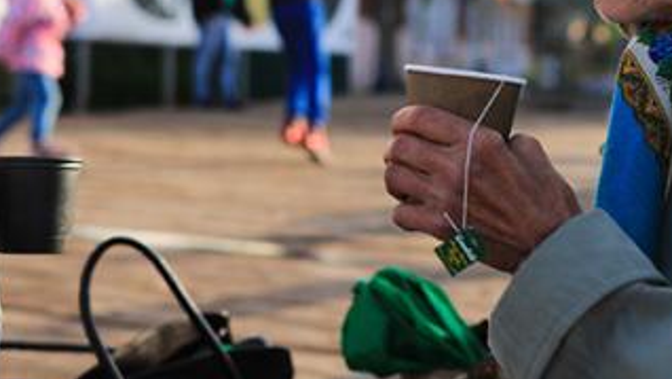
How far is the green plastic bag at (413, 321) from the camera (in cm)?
228.3
